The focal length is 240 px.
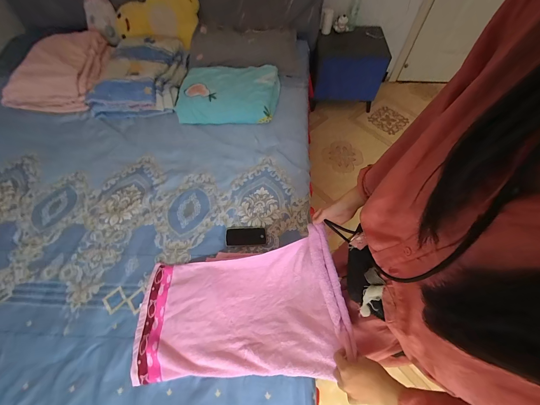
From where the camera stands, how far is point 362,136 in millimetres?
2094

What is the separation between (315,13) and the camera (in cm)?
192.4

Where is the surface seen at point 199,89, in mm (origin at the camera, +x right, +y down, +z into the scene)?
(-410, -658, 1402)

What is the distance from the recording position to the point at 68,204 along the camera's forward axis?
1145 millimetres

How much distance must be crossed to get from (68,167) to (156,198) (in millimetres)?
755

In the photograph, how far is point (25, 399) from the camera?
745 millimetres

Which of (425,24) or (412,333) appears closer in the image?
(412,333)

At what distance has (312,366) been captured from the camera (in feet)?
1.901

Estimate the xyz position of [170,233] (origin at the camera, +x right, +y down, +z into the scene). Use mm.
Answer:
(-418, 130, 1012)

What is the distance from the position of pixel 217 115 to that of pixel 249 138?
0.239 m

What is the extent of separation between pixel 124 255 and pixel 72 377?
0.406 meters

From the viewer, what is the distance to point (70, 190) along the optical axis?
3.938 feet

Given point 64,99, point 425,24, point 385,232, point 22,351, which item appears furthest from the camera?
point 425,24

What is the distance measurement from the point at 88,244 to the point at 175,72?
1.215 m

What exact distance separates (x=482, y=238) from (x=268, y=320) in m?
0.662

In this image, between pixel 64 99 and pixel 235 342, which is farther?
pixel 64 99

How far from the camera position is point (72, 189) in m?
1.201

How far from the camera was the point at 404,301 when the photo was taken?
353mm

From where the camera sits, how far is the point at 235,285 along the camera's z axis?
0.861 m

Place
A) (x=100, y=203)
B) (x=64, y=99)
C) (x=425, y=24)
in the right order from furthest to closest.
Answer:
(x=425, y=24) → (x=64, y=99) → (x=100, y=203)

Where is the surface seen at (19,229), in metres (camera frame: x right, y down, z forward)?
(-1.134, 0.124, 1.096)

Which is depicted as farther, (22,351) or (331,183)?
(331,183)

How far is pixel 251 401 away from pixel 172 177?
37.01 inches
